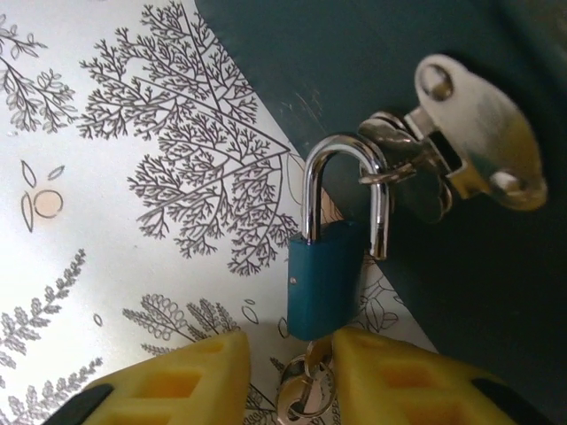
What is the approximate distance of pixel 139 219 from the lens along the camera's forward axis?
0.094 meters

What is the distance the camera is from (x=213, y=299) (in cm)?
9.4

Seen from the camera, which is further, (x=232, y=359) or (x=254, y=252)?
(x=254, y=252)

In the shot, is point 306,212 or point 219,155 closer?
point 306,212

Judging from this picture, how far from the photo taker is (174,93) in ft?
0.331

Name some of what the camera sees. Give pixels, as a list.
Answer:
- silver latch (474,146)

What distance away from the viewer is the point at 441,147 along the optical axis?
2.19 inches

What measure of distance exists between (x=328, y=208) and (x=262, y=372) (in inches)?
1.92

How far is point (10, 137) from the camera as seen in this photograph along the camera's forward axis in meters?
0.091

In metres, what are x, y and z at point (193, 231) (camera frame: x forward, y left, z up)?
(0.096, 0.025, -0.005)

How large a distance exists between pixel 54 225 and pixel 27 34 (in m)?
0.055

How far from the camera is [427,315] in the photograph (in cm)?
9.6

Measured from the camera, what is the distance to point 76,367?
0.086 metres

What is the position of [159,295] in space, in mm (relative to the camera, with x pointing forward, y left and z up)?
(92, 34, -22)

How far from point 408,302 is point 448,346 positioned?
0.016 m

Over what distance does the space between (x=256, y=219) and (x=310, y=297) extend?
2.9cm

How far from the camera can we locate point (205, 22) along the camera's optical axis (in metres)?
0.106
